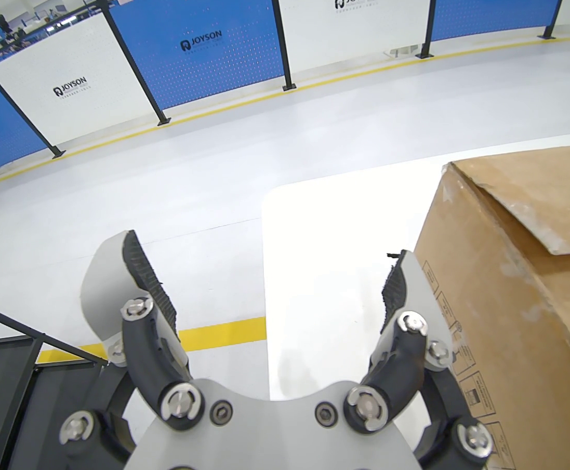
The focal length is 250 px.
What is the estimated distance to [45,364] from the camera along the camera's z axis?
948 millimetres

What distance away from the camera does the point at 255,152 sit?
1.893 metres

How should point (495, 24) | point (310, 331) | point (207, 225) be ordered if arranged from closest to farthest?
1. point (310, 331)
2. point (207, 225)
3. point (495, 24)

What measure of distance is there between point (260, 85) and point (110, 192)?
1.845 m

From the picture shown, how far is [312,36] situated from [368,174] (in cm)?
260.3

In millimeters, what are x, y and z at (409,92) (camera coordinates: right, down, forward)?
(1055, -1210, 2138)

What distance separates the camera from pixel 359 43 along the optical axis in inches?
97.34

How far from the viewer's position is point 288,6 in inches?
85.11

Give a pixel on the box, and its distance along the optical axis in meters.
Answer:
(519, 283), 0.148 meters

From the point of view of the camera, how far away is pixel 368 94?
2239 mm

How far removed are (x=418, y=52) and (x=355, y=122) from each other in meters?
1.522

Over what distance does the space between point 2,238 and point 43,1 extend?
3.757m

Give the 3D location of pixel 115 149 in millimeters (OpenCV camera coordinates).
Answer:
(-1742, -879, 2422)

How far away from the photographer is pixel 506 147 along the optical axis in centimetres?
46.2

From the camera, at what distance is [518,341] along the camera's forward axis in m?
0.150

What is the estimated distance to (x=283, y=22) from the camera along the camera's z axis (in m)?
2.249

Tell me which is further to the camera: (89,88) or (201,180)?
(89,88)

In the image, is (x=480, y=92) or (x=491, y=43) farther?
(x=491, y=43)
